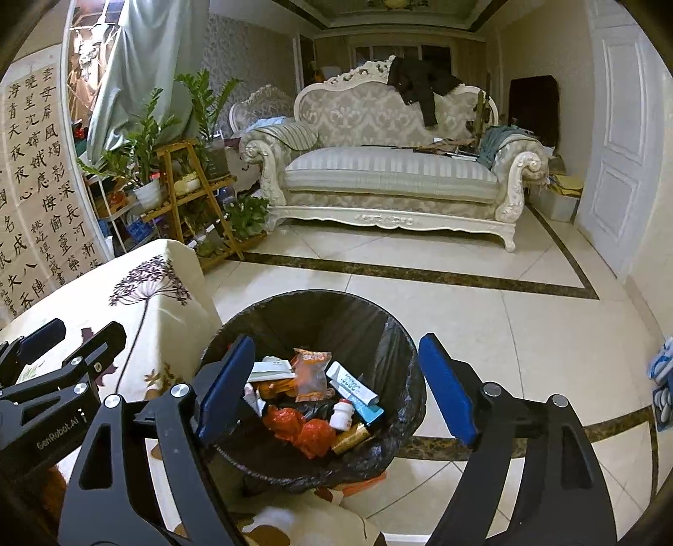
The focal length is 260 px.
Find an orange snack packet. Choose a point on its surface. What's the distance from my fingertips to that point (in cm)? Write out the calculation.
Where the fingertips would meet: pixel (339, 343), depth: about 12.9 cm
Orange snack packet: pixel (309, 376), depth: about 32.6 cm
Forward = object depth - fingertip depth = 32.6 - 12.9 = 19.7 cm
Right of the fingertips: about -3.8 cm
Down from the fingertips: about 10.4 cm
Straight-line distance = sqrt(forward^2 + right^2 + down^2) = sqrt(19.7^2 + (-3.8)^2 + 10.4^2) = 22.6 cm
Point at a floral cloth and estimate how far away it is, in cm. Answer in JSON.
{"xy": [160, 286], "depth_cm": 30.0}
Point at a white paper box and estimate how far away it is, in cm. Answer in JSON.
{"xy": [271, 371], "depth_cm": 31.5}
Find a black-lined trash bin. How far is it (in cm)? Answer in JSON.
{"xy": [316, 294], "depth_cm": 38.3}
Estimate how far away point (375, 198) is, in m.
1.450
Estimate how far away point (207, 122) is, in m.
1.055
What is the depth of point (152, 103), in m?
0.839
